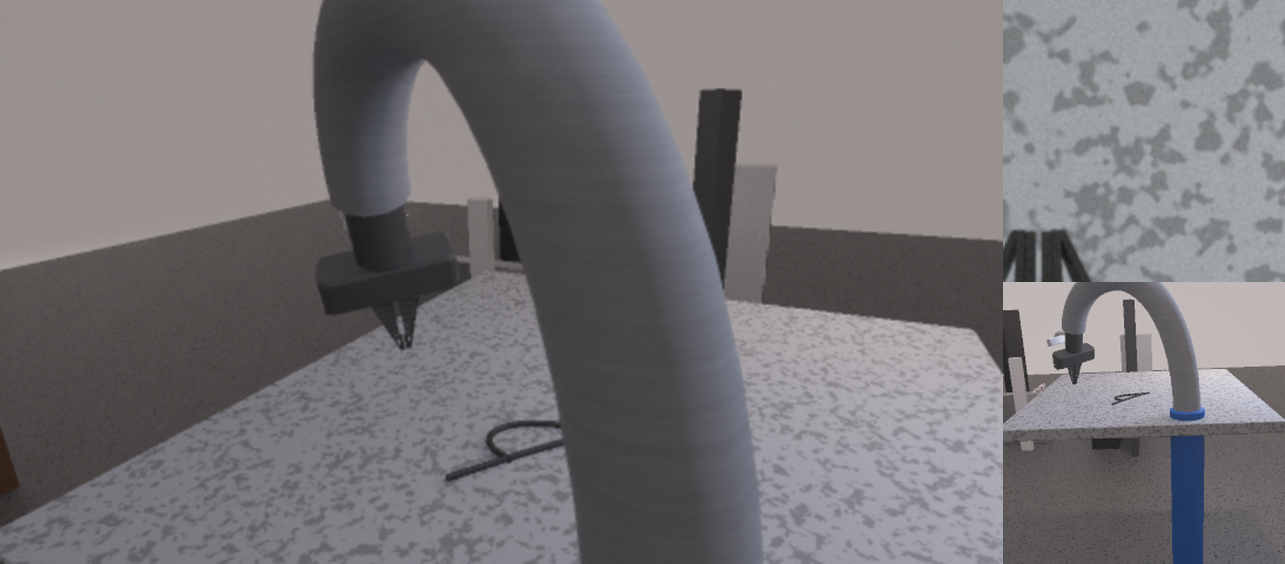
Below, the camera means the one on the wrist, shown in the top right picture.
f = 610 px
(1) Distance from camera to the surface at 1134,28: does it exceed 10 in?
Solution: No.
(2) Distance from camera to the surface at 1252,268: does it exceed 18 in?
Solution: No.
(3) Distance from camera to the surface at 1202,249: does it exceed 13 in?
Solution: No.
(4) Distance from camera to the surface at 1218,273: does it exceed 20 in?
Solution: No.
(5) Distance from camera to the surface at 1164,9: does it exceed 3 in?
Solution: Yes.
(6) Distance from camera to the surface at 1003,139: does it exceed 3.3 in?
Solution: Yes.
